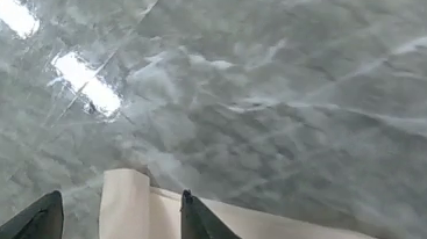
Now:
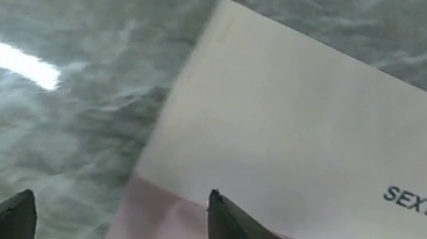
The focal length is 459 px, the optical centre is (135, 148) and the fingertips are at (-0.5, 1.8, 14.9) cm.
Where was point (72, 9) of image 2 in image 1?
[236, 16]
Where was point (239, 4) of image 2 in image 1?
[379, 53]
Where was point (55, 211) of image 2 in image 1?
[156, 185]
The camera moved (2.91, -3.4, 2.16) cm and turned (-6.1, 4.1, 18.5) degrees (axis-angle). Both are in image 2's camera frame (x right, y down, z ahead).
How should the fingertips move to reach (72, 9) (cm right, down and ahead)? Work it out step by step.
Same point in image 1: (236, 16)
Lens distortion: small
With the camera's turn undone = (236, 16) rotated by (6.1, -4.1, -18.5) degrees = (150, -58)
Parallax in x = 150 − 72 = 78 px
Pixels from centre = 150 − 135 = 15 px
Depth = (focal length × move right − pixels from centre × move ahead) ÷ parallax = (459 × 2.91 − 15 × 2.16) ÷ 78 = (1335.69 − 32.4) ÷ 78 = 1303.29 ÷ 78 = 16.7 cm
Right of the camera = (x − centre x) × depth ÷ focal length = (72 − 135) × 16.7 ÷ 459 = -2.3 cm
Down from the camera = (y − centre y) × depth ÷ focal length = (9 − 148) × 16.7 ÷ 459 = -5.1 cm
Offset = (right, down, depth) − fingertips = (-2.3, -5.1, 16.7) − (-0.5, 1.8, 14.9) = (-1.8, -6.9, 1.8) cm
Is that point where the fingertips would close? no
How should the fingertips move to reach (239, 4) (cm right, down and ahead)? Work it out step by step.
Same point in image 1: (379, 53)
Lens distortion: small
With the camera's turn undone = (379, 53) rotated by (6.1, -4.1, -18.5) degrees = (297, -63)
Parallax in y = -63 − 4 = -67 px
Pixels from centre = -63 − 148 = -211 px
Depth = (focal length × move down − pixels from centre × move ahead) ÷ parallax = (459 × (-3.4) − (-211) × 2.16) ÷ (-67) = (-1560.6 − (-455.76)) ÷ (-67) = -1104.84 ÷ (-67) = 16.5 cm
Right of the camera = (x − centre x) × depth ÷ focal length = (239 − 135) × 16.5 ÷ 459 = 3.7 cm
Down from the camera = (y − centre y) × depth ÷ focal length = (4 − 148) × 16.5 ÷ 459 = -5.2 cm
Offset = (right, down, depth) − fingertips = (3.7, -5.2, 16.5) − (-0.5, 1.8, 14.9) = (4.2, -7.0, 1.6) cm
Is that point where the fingertips would close? no
